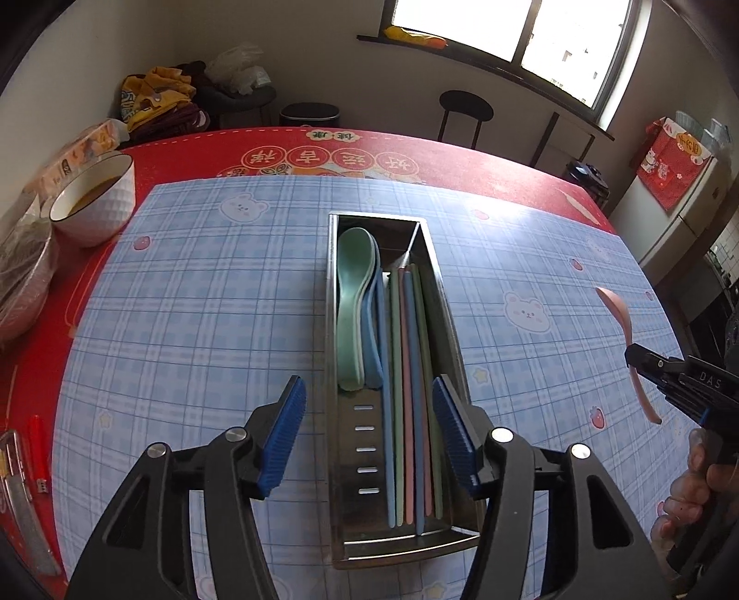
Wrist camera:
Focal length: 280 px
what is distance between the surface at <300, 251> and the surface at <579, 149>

69.9 in

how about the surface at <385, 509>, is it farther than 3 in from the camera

yes

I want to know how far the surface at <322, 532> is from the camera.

5.7 in

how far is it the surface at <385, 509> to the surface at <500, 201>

17.9 in

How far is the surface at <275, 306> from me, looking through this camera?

9.4 in

